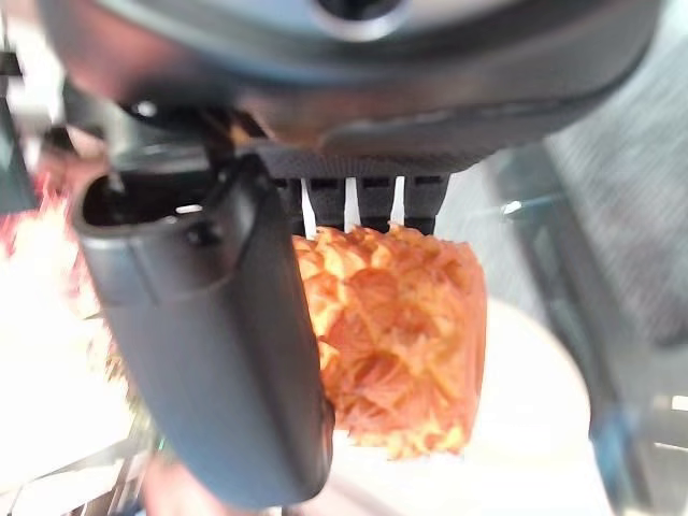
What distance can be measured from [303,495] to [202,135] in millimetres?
73

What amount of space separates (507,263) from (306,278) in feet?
0.80

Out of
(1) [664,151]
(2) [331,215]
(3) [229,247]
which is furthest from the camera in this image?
(1) [664,151]

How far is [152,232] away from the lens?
40 millimetres

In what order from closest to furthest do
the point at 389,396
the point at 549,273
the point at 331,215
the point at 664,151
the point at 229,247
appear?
the point at 229,247, the point at 389,396, the point at 331,215, the point at 664,151, the point at 549,273

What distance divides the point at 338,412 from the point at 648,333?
247mm

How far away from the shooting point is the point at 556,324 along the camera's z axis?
265 mm

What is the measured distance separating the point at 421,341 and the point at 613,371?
0.23m

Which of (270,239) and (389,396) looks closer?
(270,239)

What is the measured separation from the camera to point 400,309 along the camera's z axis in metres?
0.10

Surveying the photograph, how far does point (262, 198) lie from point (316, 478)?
0.200ft

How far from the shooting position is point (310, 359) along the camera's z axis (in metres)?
0.07

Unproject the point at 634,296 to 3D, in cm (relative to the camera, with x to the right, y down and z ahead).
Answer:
(20.2, 2.0, 22.3)

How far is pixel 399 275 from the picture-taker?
0.349ft

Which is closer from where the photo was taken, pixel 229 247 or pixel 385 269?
pixel 229 247

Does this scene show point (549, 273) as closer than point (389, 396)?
No

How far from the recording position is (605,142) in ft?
0.70

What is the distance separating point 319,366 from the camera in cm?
7.3

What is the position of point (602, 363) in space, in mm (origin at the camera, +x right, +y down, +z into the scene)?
(196, 72, 243)

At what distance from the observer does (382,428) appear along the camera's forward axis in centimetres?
9.7

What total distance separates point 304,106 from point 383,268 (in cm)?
6.8

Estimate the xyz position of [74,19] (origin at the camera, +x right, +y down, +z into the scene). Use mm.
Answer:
(-29, -27, 35)

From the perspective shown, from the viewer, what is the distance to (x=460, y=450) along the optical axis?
4.38 inches
